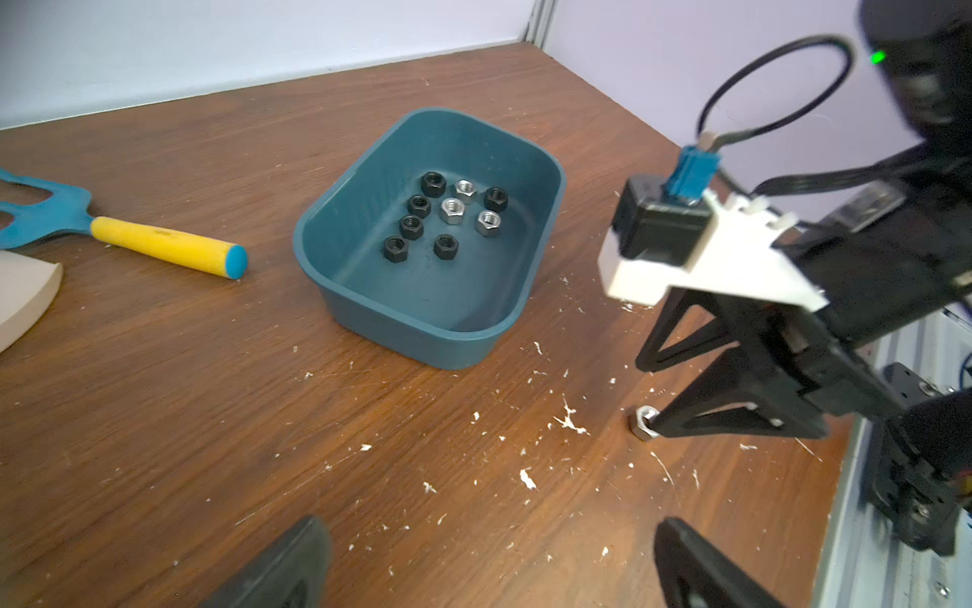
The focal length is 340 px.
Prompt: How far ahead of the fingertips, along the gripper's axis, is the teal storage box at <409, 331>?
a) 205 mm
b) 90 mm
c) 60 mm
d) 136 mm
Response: d

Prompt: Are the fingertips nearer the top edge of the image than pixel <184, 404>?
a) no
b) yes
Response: a

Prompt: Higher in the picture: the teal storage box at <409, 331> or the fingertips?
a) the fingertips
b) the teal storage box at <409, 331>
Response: b

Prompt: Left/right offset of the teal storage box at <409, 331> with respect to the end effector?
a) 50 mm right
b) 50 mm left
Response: b

